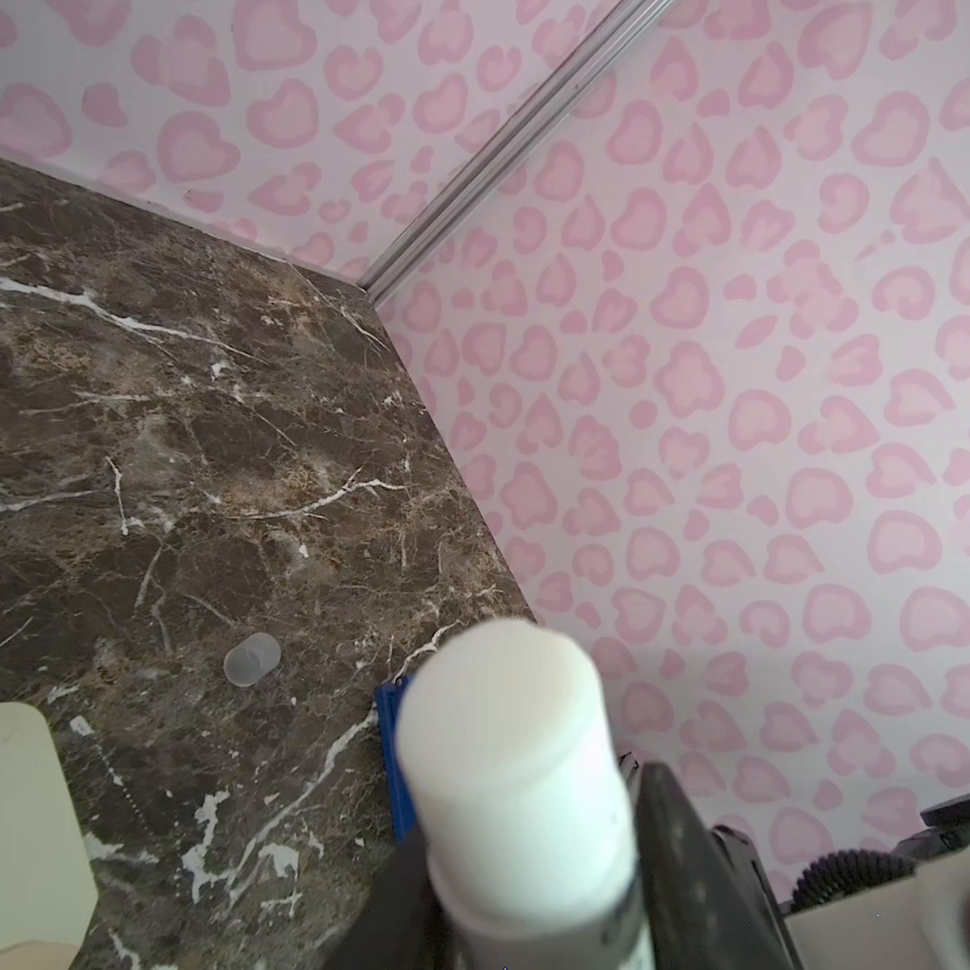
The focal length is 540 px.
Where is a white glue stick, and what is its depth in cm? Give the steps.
Position in the image: (537, 921)
Endpoints: (424, 832), (623, 781)
Size in pixels = sqrt((623 - 424)^2 + (832 - 781)^2) = 205 px
Physical size: about 2.3 cm
Depth = focal length * physical size / size in pixels = 540 * 2.3 / 205 = 6.1 cm
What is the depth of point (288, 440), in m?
0.506
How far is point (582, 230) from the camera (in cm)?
71.5
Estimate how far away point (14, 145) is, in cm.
43.2
